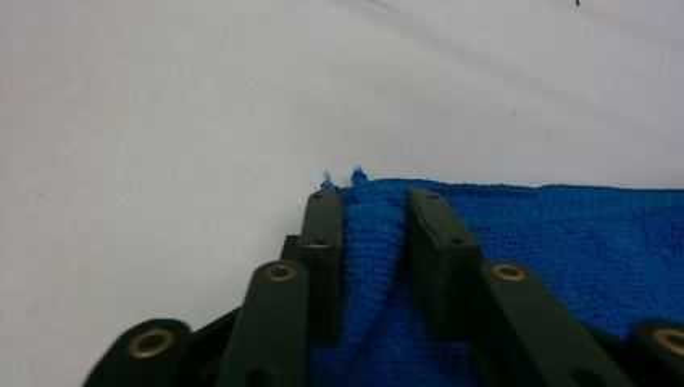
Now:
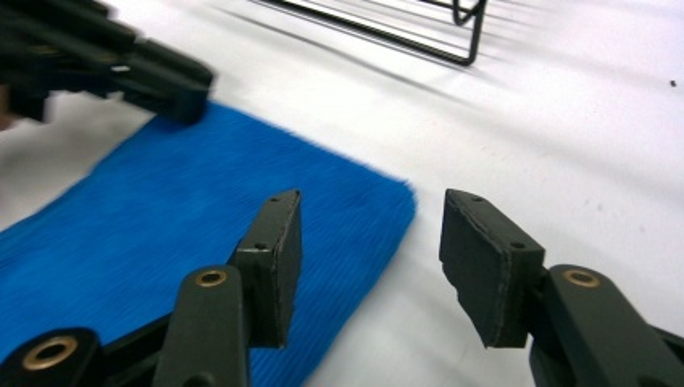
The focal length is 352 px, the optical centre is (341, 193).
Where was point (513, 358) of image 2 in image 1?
hidden
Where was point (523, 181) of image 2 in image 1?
[445, 85]
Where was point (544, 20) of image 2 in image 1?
out of view
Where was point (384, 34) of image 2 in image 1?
out of view
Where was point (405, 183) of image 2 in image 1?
moved
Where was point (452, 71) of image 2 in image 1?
out of view
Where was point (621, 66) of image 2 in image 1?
out of view
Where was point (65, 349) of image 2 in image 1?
on the gripper
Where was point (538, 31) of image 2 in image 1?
out of view
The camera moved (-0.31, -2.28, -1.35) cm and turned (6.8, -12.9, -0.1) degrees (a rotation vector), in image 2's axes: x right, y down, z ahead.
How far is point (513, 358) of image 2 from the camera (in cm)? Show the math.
Same point in image 1: hidden, so can't triangulate
Estimated depth ≈ 11.6 cm
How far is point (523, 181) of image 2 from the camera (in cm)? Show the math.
Same point in image 1: (445, 85)
Lens distortion: small
With the camera's turn undone = (445, 85) rotated by (-6.8, 12.9, 0.1) degrees = (534, 122)
Disparity in y = 122 - 181 = -59 px
Pixels from centre = 122 - 193 = -71 px
Depth = (focal length × move down - pixels from centre × move ahead) / disparity = (352 × (-2.28) - (-71) × (-1.35)) / (-59) = (-802.56 - 95.85) / (-59) = -898.41 / (-59) = 15.2 cm
